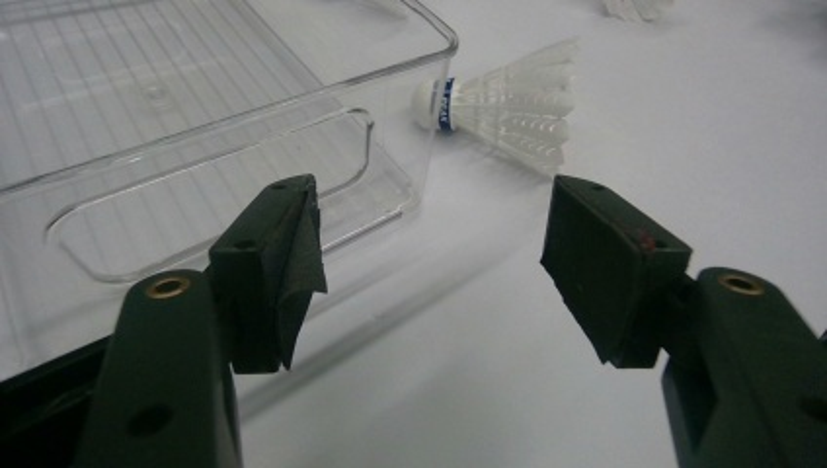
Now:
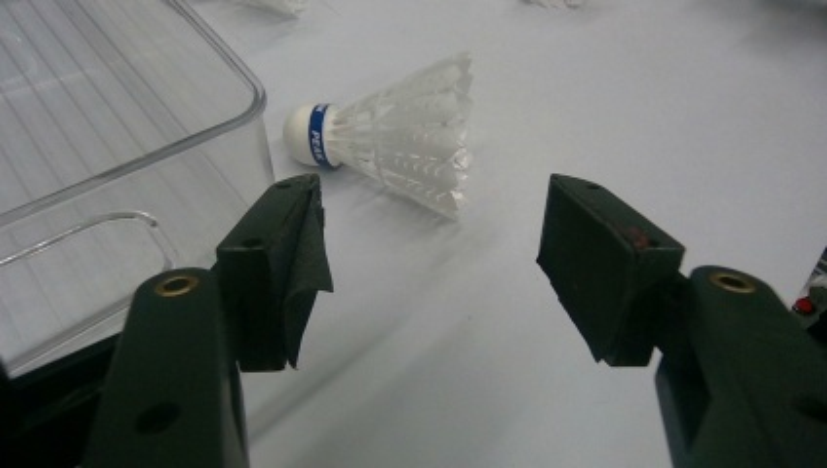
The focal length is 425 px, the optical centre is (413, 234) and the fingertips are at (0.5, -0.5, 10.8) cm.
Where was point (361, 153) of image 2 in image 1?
[483, 115]
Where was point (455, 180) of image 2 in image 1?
[567, 135]
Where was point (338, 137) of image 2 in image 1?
[462, 103]
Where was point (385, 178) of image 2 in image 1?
[499, 138]
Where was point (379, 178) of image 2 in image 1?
[493, 139]
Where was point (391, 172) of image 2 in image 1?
[505, 133]
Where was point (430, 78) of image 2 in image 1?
[545, 55]
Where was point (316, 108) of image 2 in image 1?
[445, 78]
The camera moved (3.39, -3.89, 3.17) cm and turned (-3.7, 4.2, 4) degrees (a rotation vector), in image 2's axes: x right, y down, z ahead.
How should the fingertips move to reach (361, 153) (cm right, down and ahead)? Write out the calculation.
Match in image 1: (483, 115)
Lens distortion: small
Without the rotation = (483, 115) rotated by (3.7, -4.2, -4) degrees = (443, 82)
Disparity in x = 443 - 361 = 82 px
Pixels from centre = 443 - 413 = 30 px
Depth = (focal length · move right - pixels from centre · move ahead) / disparity = (425 · 3.39 - 30 · 3.17) / 82 = (1440.75 - 95.1) / 82 = 1345.65 / 82 = 16.4 cm
Right of the camera = (x - centre x) · depth / focal length = (361 - 413) · 16.4 / 425 = -2.0 cm
Down from the camera = (y - centre y) · depth / focal length = (153 - 234) · 16.4 / 425 = -3.1 cm
From the fingertips = (right, down, depth) - fingertips = (-2.0, -3.1, 16.4) - (0.5, -0.5, 10.8) = (-2.5, -2.6, 5.6) cm
Is that point where the fingertips would close? no
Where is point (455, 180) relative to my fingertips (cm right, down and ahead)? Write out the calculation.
Match in image 1: (567, 135)
Lens distortion: small
Without the rotation = (567, 135) rotated by (3.7, -4.2, -4) degrees = (527, 99)
Disparity in y = 99 - 180 = -81 px
Pixels from centre = 99 - 234 = -135 px
Depth = (focal length · move down - pixels from centre · move ahead) / disparity = (425 · (-3.89) - (-135) · 3.17) / (-81) = (-1653.25 - (-427.95)) / (-81) = -1225.3 / (-81) = 15.1 cm
Right of the camera = (x - centre x) · depth / focal length = (455 - 413) · 15.1 / 425 = 1.5 cm
Down from the camera = (y - centre y) · depth / focal length = (180 - 234) · 15.1 / 425 = -1.9 cm
From the fingertips = (right, down, depth) - fingertips = (1.5, -1.9, 15.1) - (0.5, -0.5, 10.8) = (1.0, -1.4, 4.3) cm
Is that point where the fingertips would close? no
